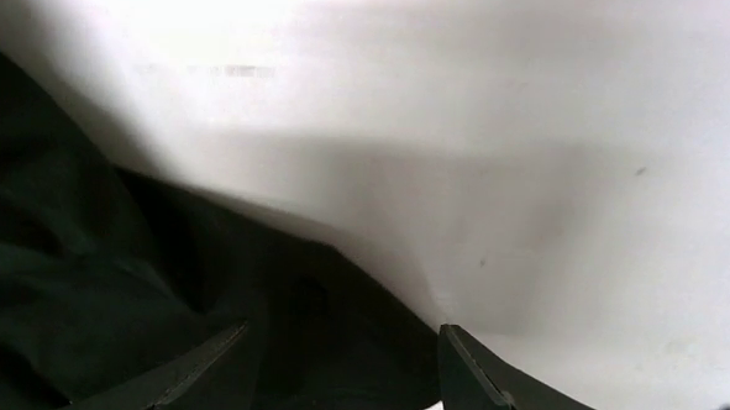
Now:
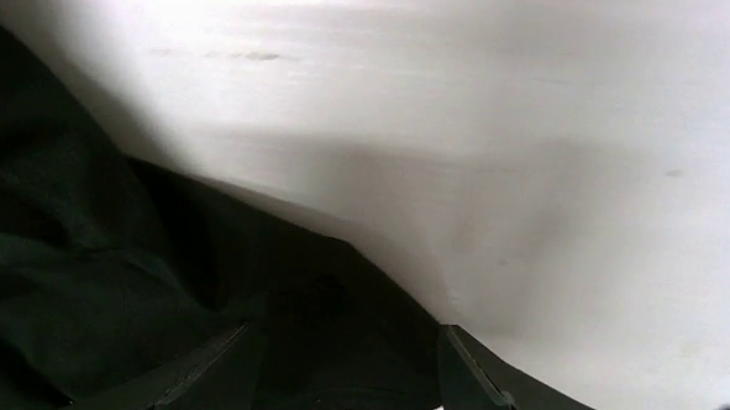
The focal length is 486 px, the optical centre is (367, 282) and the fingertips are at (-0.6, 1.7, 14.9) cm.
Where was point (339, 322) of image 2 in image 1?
[327, 323]
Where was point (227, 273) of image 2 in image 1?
[215, 277]
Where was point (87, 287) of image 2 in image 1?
[88, 292]
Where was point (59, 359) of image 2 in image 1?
[61, 363]
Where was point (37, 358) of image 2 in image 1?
[41, 363]
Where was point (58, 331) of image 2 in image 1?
[60, 337]
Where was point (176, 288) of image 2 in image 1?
[165, 292]
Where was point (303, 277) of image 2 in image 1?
[289, 280]
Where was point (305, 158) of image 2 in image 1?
[290, 164]
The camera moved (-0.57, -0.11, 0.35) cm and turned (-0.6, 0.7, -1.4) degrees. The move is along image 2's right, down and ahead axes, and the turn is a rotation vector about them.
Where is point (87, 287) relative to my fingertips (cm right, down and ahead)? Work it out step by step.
Match in image 1: (88, 292)
Lens distortion: small
Corrected for the turn = (88, 292) rotated by (0.6, -0.7, 1.4) degrees = (80, 280)
Shift in x = 80 - 87 = -7 px, too small to triangulate
Depth ~ 17.1 cm
Right of the camera ~ -10.0 cm
Down from the camera ~ 0.2 cm
Offset = (right, down, depth) - fingertips = (-10.0, 0.2, 17.1) - (-0.6, 1.7, 14.9) = (-9.4, -1.5, 2.2) cm
Would closing now pinch that exact spot? no
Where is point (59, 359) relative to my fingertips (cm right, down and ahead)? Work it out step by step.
Match in image 1: (61, 363)
Lens distortion: small
Corrected for the turn = (61, 363) rotated by (0.6, -0.7, 1.4) degrees = (51, 351)
Shift in x = 51 - 59 = -8 px, too small to triangulate
Depth ~ 19.1 cm
Right of the camera ~ -12.3 cm
Down from the camera ~ 3.1 cm
Offset = (right, down, depth) - fingertips = (-12.3, 3.1, 19.1) - (-0.6, 1.7, 14.9) = (-11.7, 1.4, 4.2) cm
Would closing now pinch that exact spot? no
